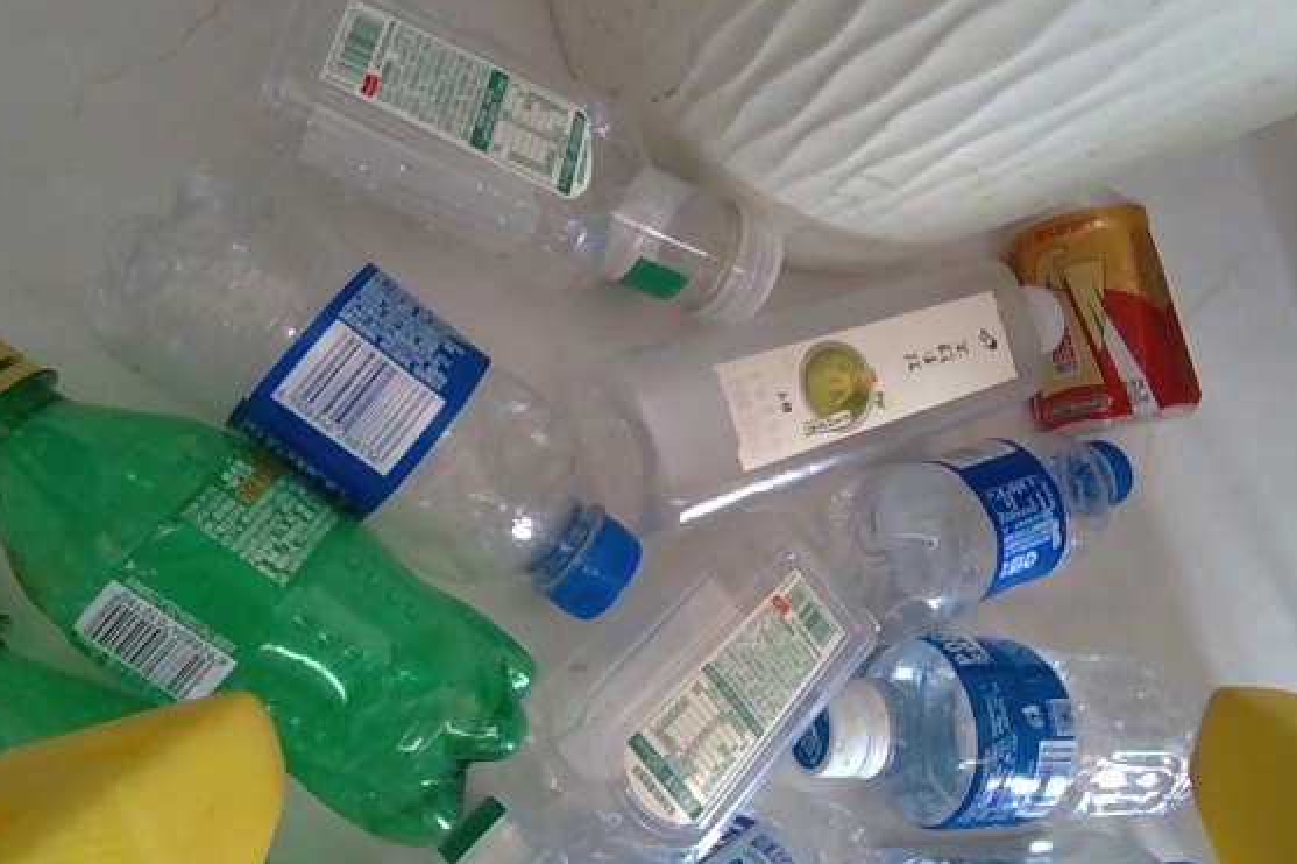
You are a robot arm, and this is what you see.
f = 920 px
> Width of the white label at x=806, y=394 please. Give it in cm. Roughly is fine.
3 centimetres.
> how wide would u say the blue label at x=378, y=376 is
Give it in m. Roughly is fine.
0.04 metres.
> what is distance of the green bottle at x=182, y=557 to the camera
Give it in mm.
196 millimetres.
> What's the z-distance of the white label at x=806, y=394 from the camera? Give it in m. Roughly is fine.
0.28 metres.
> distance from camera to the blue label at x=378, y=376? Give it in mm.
225 millimetres.
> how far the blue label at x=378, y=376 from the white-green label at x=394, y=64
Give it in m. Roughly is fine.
0.08 metres.
